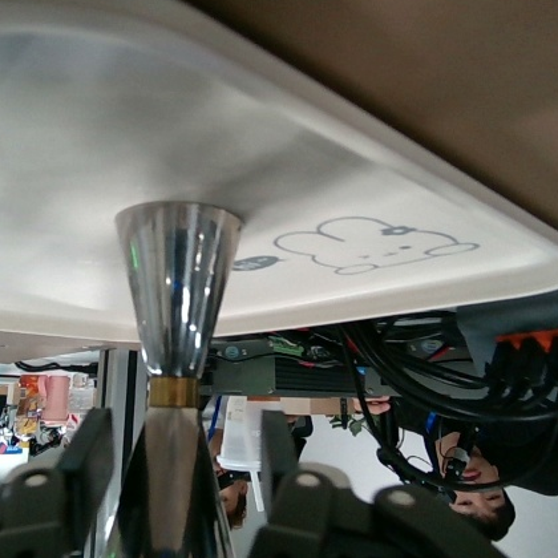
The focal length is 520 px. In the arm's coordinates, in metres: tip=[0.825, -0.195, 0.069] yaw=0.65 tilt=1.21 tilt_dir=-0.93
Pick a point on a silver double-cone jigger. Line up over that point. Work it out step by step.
Silver double-cone jigger: pixel (178, 283)
Going straight down, the gripper lands at: (187, 241)
Offset right in the picture ≈ -0.001 m
Offset up in the picture ≈ 0.030 m (measured in the arm's xy plane; from this camera angle, the point appears below the landing spot)
Picture right, in the arm's axes = (cos(yaw), sin(yaw)) = (cos(0.65), sin(0.65)) = (0.796, 0.605)
Picture up, in the arm's axes = (-sin(yaw), cos(yaw)) = (-0.605, 0.796)
Move = offset right × picture right + offset up × picture up = -0.001 × (0.796, 0.605) + 0.030 × (-0.605, 0.796) = (-0.019, 0.023) m
Goal = tip + move = (0.825, -0.195) + (-0.019, 0.023) = (0.806, -0.172) m
Distance to move = √((-0.019)² + 0.023²) = 0.030 m
Lined up before the move (within 0.02 m)? 0.030 ≥ 0.02, so no
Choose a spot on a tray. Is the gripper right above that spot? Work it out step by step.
Tray: pixel (27, 177)
Going straight down, the gripper lands at: (187, 241)
Offset right in the picture ≈ -0.038 m
Offset up in the picture ≈ 0.056 m
Picture right, in the arm's axes = (cos(yaw), sin(yaw)) = (cos(0.65), sin(0.65)) = (0.796, 0.605)
Picture up, in the arm's axes = (-sin(yaw), cos(yaw)) = (-0.605, 0.796)
Move = offset right × picture right + offset up × picture up = -0.038 × (0.796, 0.605) + 0.056 × (-0.605, 0.796) = (-0.064, 0.022) m
Goal = tip + move = (0.825, -0.195) + (-0.064, 0.022) = (0.761, -0.173) m
Distance to move = √((-0.064)² + 0.022²) = 0.068 m
Lined up (within 0.02 m)? 0.068 ≥ 0.02, so no
